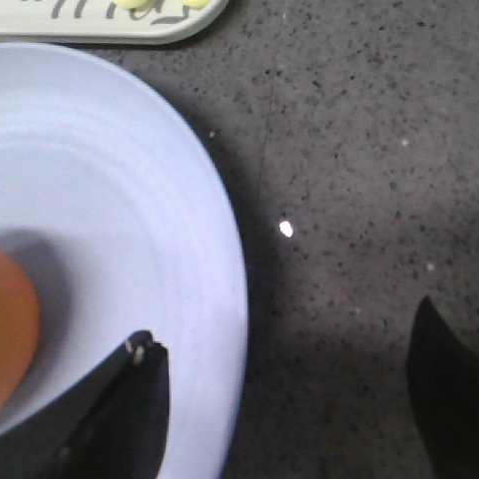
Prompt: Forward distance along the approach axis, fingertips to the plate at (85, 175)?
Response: Around 101 mm forward.

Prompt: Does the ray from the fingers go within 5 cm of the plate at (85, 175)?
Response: nope

